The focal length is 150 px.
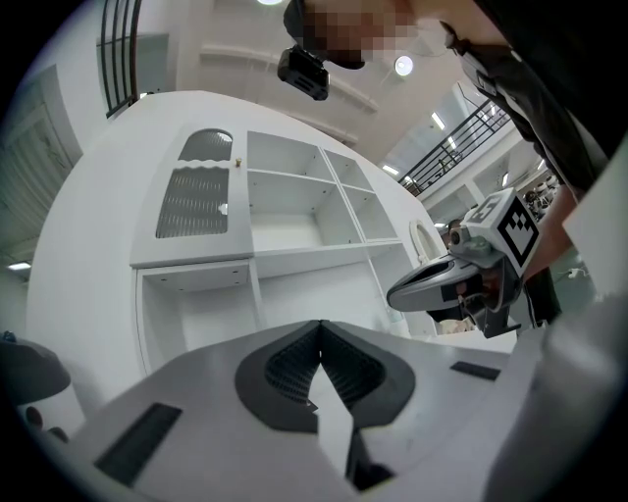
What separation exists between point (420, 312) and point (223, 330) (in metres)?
0.871

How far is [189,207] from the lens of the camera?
0.302 metres

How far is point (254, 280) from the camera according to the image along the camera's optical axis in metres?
0.328

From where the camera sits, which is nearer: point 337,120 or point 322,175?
point 322,175

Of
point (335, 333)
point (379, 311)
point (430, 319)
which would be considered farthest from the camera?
point (379, 311)

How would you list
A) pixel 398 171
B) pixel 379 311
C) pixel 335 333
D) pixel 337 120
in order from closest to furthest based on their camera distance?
1. pixel 335 333
2. pixel 379 311
3. pixel 337 120
4. pixel 398 171

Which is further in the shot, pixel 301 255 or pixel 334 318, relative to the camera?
pixel 334 318

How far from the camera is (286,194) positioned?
614mm

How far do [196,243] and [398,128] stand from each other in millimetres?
5603

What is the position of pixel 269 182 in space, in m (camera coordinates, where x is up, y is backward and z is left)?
(0.261, -0.525, 0.184)

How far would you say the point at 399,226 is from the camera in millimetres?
1261

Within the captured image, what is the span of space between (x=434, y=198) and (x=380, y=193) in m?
2.908

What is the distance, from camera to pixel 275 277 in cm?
58.9

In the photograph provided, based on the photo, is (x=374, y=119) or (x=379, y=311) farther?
(x=374, y=119)

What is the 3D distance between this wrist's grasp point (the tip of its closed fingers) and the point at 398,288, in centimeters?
10.8

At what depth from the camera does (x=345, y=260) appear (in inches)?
27.24

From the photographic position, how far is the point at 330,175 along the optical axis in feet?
2.212

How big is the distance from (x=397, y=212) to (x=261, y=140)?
1365mm

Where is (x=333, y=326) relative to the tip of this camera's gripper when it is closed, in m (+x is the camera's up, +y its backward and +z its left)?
(-0.003, 0.007, -0.004)

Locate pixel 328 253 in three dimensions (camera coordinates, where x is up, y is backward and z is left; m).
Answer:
(-0.011, -0.502, -0.038)

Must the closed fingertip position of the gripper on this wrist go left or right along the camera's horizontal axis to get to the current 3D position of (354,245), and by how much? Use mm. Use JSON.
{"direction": "right", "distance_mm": 129}

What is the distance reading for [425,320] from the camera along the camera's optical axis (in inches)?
23.69

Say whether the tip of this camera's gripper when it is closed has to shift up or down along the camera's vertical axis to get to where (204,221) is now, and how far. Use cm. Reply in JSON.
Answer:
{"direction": "up", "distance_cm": 12.6}

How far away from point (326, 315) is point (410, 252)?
0.992 meters

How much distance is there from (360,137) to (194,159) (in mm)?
5732

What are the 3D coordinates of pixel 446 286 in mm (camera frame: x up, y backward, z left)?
(-38, -121, -134)

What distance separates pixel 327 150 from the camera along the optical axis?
76.1cm
